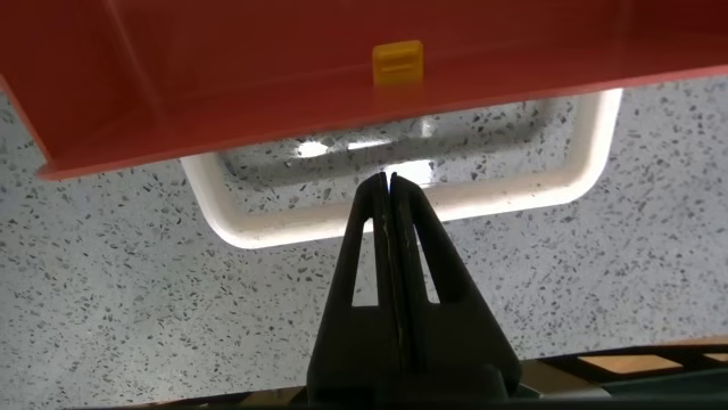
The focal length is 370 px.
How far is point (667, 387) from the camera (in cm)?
31.1
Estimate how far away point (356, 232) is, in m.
0.108
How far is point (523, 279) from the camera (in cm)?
20.7
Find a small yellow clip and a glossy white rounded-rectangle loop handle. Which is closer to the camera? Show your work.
Small yellow clip: pixel (397, 63), depth: about 10.9 cm
Glossy white rounded-rectangle loop handle: pixel (460, 202), depth: about 13.8 cm
Comparison: 10.9 < 13.8
Closer: small yellow clip
